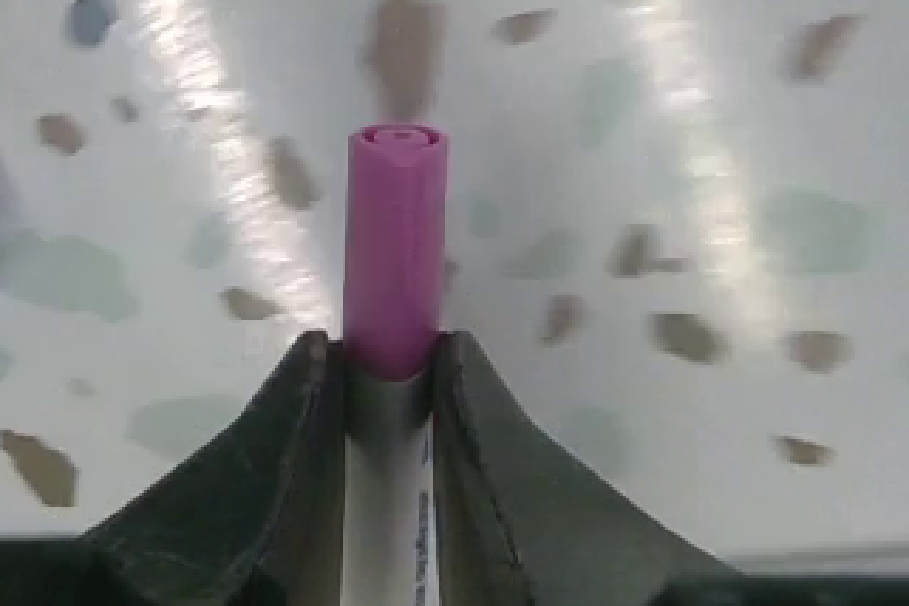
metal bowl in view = no
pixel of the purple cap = 395,213
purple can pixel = no purple can in this image
